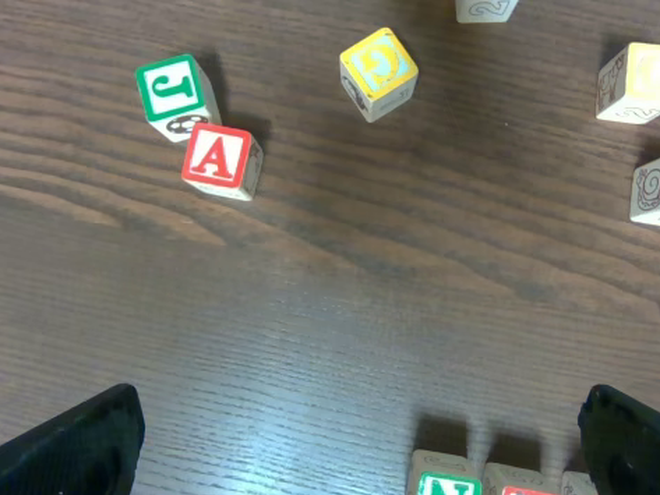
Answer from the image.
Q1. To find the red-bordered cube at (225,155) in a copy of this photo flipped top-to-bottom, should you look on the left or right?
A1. Left.

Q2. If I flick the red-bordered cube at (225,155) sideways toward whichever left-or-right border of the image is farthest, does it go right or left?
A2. Right.

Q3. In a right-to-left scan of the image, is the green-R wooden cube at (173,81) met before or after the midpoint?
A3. After.

